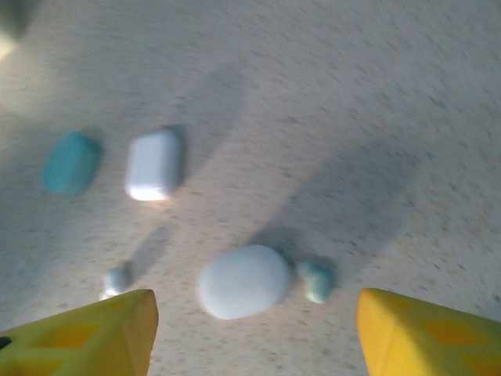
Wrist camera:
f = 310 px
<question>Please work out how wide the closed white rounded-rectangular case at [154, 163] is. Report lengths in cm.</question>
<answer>My estimate is 4.7 centimeters.</answer>
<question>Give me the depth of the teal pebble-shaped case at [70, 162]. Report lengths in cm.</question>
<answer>Around 27.0 centimeters.</answer>
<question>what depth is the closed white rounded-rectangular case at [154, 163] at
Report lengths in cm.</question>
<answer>24.0 centimeters.</answer>
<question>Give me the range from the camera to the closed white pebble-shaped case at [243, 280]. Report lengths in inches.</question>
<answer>The camera is 7.3 inches from the closed white pebble-shaped case at [243, 280].</answer>
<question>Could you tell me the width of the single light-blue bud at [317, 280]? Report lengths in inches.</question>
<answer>About 0.8 inches.</answer>
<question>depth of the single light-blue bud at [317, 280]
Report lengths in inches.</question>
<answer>Looks like 7.5 inches.</answer>
